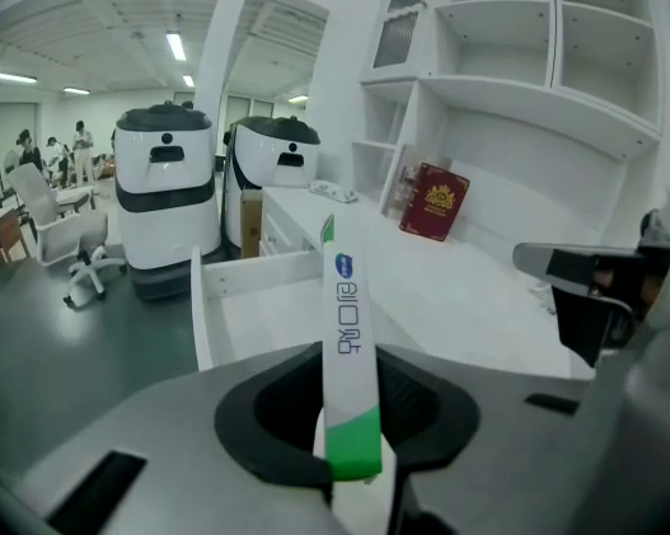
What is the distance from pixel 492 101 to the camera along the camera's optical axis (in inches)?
14.30

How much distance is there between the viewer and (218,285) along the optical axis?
372 millimetres

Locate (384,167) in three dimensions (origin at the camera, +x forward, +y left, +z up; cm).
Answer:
(87.7, -25.1, 51.1)

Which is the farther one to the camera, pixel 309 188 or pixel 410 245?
pixel 309 188

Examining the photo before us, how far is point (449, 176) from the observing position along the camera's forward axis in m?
0.487

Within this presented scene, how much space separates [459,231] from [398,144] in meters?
0.424

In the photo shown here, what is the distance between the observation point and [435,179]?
0.501 m

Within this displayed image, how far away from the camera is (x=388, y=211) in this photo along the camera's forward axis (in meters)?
0.689

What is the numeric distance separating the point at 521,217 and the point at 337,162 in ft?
3.794

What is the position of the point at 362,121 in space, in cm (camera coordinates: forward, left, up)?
(71.0, -12.0, 65.2)

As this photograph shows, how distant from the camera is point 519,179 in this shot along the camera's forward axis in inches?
18.01

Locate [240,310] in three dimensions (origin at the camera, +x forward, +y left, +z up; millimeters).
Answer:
(379, 195, -92)

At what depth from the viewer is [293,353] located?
0.313 feet

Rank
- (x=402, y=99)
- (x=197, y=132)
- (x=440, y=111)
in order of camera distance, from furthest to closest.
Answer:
(x=197, y=132)
(x=402, y=99)
(x=440, y=111)

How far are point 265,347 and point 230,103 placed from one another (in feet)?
18.818

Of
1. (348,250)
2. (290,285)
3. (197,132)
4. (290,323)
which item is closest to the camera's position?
(348,250)

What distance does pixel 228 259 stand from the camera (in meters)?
1.272

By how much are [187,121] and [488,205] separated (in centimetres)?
141.1

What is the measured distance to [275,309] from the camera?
0.403 meters

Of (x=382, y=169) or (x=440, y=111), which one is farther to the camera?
(x=382, y=169)

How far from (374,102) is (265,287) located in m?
0.887

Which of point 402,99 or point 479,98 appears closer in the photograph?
point 479,98

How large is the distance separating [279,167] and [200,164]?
449 millimetres
